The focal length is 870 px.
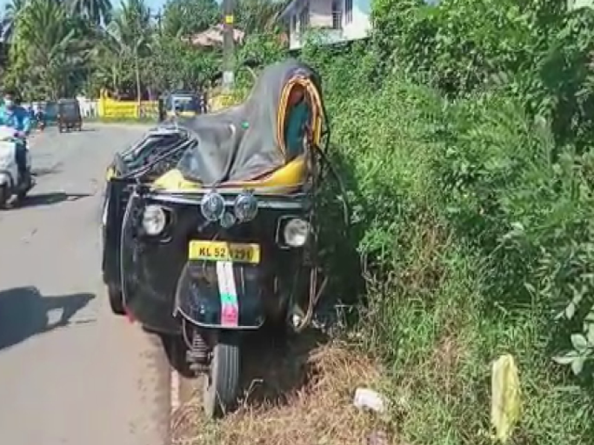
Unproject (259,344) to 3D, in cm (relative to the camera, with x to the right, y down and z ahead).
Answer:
(-25, 81, 582)

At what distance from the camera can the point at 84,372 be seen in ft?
19.5

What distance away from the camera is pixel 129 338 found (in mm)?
6721

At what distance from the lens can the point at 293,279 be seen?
5.04m

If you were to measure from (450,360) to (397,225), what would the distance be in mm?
1151

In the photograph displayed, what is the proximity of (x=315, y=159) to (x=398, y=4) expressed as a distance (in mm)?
4664

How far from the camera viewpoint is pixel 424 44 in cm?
628

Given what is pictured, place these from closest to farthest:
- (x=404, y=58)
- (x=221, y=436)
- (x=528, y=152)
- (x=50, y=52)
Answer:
1. (x=528, y=152)
2. (x=221, y=436)
3. (x=404, y=58)
4. (x=50, y=52)

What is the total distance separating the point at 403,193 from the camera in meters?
5.37

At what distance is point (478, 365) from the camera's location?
3982 mm

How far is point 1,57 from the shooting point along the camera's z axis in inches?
3022

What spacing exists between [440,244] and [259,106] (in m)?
1.54

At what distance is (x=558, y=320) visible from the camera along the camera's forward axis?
3311mm

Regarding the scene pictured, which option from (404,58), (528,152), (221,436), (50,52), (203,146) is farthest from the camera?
(50,52)

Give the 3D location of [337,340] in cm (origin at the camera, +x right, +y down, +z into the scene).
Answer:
(25, 71, 528)

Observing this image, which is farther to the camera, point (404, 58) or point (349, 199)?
point (404, 58)

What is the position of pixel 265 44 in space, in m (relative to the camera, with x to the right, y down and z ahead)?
(-0.55, -3.12, 15.32)

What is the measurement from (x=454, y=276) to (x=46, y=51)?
65405 mm

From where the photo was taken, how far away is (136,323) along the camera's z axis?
6.95m

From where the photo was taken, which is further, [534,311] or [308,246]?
[308,246]

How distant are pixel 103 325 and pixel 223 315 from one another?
2566 mm

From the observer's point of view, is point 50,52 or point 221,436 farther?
point 50,52

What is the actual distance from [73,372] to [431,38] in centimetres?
337
